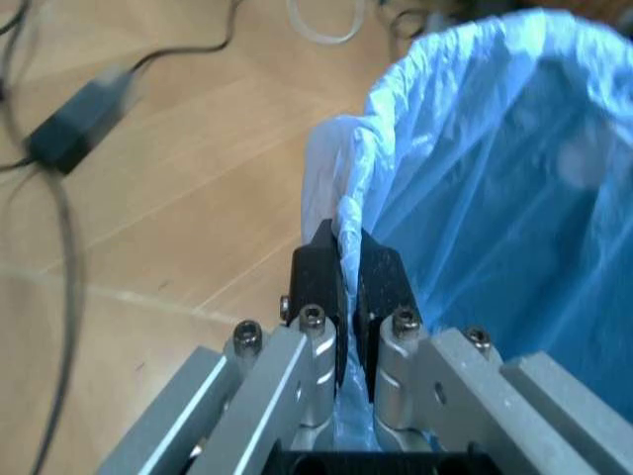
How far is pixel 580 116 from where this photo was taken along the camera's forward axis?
15.2cm

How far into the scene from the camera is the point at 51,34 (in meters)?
0.572

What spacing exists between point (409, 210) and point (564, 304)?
10.5 centimetres

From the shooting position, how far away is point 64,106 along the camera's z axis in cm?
48.0

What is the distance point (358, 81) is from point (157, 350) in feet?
1.862

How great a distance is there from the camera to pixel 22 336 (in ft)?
1.231

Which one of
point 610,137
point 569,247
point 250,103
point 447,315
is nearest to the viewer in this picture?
point 610,137

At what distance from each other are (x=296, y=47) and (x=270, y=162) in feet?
0.888

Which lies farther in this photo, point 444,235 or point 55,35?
point 55,35

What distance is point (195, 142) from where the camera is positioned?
54.7cm

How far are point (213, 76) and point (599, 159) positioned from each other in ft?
1.999

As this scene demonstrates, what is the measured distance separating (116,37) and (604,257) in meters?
0.749

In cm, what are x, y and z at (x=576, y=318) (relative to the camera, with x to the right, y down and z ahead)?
(15.5, 3.6, 19.0)

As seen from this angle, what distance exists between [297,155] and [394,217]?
0.422 metres

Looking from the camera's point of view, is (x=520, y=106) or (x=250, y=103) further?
(x=250, y=103)

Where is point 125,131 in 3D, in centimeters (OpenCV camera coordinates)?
(-31.2, -13.2, 52.4)

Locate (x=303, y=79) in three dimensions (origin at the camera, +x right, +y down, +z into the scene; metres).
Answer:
(-0.025, -0.251, 0.675)

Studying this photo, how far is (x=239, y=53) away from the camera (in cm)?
66.4

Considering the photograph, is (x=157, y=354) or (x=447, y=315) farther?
(x=157, y=354)

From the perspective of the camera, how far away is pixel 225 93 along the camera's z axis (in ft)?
1.996

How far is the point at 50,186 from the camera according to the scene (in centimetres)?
45.7

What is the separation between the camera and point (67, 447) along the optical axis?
34.3cm

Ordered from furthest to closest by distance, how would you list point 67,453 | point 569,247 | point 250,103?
point 250,103, point 67,453, point 569,247
